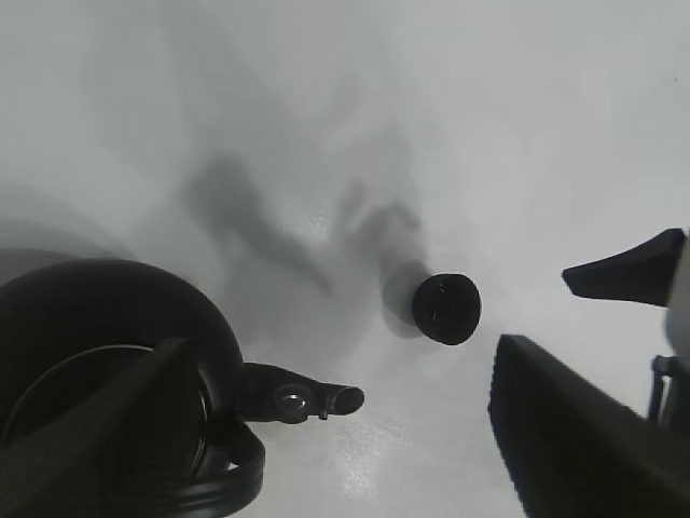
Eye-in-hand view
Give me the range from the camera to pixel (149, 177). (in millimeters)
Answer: 300 mm
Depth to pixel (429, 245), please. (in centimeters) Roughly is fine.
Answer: 39 cm
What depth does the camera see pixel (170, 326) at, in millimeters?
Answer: 236 mm
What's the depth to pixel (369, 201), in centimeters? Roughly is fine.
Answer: 37 cm
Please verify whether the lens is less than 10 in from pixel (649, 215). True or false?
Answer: false
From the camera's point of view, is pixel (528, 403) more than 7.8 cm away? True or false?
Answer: true
